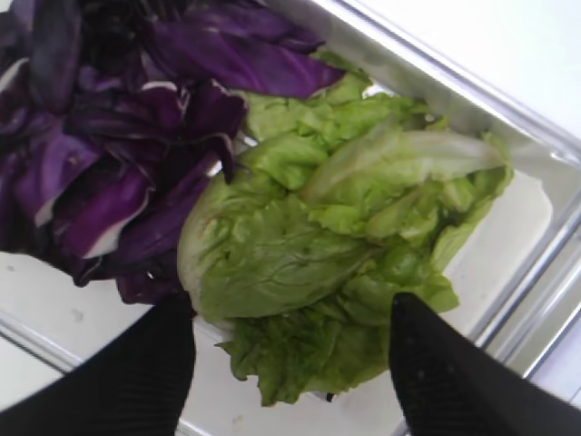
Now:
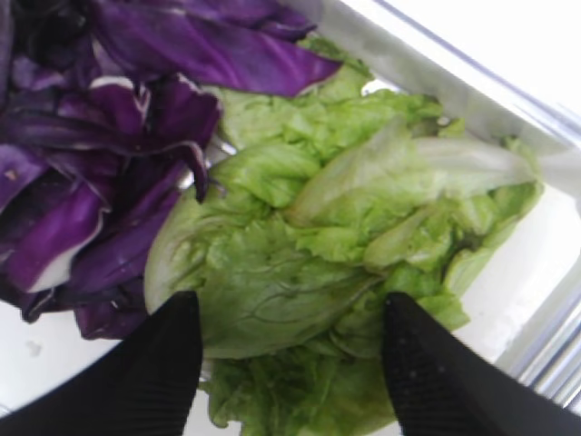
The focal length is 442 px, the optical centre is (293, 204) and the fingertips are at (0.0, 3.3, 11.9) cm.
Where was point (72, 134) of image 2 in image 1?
[127, 126]
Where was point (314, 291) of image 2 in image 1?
[323, 260]
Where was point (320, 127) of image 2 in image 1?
[328, 123]
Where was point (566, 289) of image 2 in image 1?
[534, 260]
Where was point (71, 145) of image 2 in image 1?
[127, 135]
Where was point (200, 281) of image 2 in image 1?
[224, 254]
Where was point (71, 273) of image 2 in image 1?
[118, 244]
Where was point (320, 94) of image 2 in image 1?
[328, 97]
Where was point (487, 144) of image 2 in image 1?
[464, 136]
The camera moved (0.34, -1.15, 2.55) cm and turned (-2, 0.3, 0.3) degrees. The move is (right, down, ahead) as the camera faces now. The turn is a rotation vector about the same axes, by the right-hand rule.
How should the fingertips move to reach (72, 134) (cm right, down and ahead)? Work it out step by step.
Same point in image 1: (127, 126)
Lens distortion: small
Corrected for the turn = (127, 126) rotated by (2, -0.3, -0.3) degrees = (123, 111)
Shift in x = 123 - 72 = 51 px
Pixels from centre = 123 - 293 = -170 px
Depth = (focal length × move right - pixels from centre × move ahead) / shift = (442 × 0.34 - (-170) × 2.55) / 51 = (150.28 - (-433.5)) / 51 = 583.78 / 51 = 11.4 cm
Right of the camera = (x - centre x) × depth / focal length = (72 - 293) × 11.4 / 442 = -5.7 cm
Down from the camera = (y - centre y) × depth / focal length = (134 - 204) × 11.4 / 442 = -1.8 cm
From the fingertips = (right, down, depth) - fingertips = (-5.7, -1.8, 11.4) - (0.0, 3.3, 11.9) = (-5.7, -5.1, -0.5) cm
Would closing now pinch that exact spot? no
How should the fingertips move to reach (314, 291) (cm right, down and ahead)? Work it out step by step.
Same point in image 1: (323, 260)
Lens distortion: small
Corrected for the turn = (323, 260) rotated by (2, -0.3, -0.3) degrees = (321, 244)
Shift in y = 244 - 291 = -47 px
Pixels from centre = 244 - 204 = 40 px
Depth = (focal length × move down - pixels from centre × move ahead) / shift = (442 × (-1.15) - 40 × 2.55) / (-47) = (-508.3 - 102) / (-47) = -610.3 / (-47) = 13.0 cm
Right of the camera = (x - centre x) × depth / focal length = (314 - 293) × 13.0 / 442 = 0.6 cm
Down from the camera = (y - centre y) × depth / focal length = (291 - 204) × 13.0 / 442 = 2.6 cm
From the fingertips = (right, down, depth) - fingertips = (0.6, 2.6, 13.0) - (0.0, 3.3, 11.9) = (0.6, -0.7, 1.1) cm
Would closing now pinch that exact spot? maybe
